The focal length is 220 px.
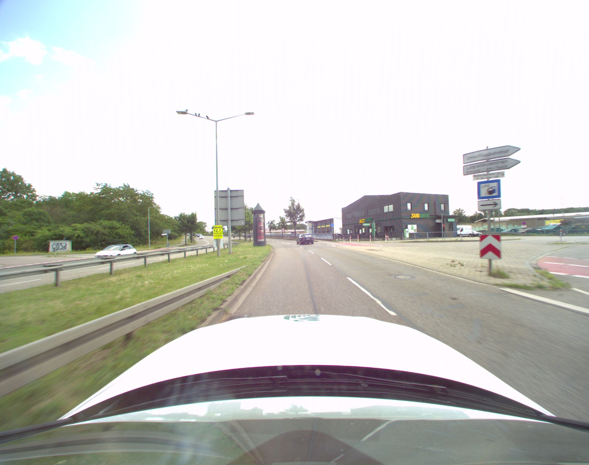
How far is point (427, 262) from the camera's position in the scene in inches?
388

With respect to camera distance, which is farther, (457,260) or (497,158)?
(457,260)

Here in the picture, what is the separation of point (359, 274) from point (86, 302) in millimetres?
7673

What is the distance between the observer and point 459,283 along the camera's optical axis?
6011 millimetres

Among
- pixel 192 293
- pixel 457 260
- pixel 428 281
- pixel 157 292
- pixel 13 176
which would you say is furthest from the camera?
pixel 13 176

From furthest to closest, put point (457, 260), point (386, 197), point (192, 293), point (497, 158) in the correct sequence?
point (386, 197), point (457, 260), point (497, 158), point (192, 293)

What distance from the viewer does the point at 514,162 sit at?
6.59 metres

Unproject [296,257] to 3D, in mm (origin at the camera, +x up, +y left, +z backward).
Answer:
(-1731, 129, -14788)

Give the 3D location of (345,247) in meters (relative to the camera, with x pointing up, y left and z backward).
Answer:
(-1.58, -4.53, -21.49)

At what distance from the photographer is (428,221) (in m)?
35.6

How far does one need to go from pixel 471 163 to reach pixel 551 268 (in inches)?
194

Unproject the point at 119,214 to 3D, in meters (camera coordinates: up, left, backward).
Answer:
(3.59, 38.37, -47.26)

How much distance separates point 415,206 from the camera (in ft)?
114

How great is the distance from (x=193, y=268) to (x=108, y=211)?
54.2m

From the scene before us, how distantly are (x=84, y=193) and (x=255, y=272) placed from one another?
66.9 meters

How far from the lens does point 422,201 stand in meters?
35.4

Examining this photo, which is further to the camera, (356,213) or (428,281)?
(356,213)

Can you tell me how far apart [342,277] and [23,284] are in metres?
13.3

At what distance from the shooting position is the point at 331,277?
25.1 feet

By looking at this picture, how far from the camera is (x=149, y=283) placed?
7.14 metres

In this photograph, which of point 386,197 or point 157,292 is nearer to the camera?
point 157,292

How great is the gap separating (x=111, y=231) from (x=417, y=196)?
55.8 metres

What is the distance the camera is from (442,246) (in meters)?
20.0
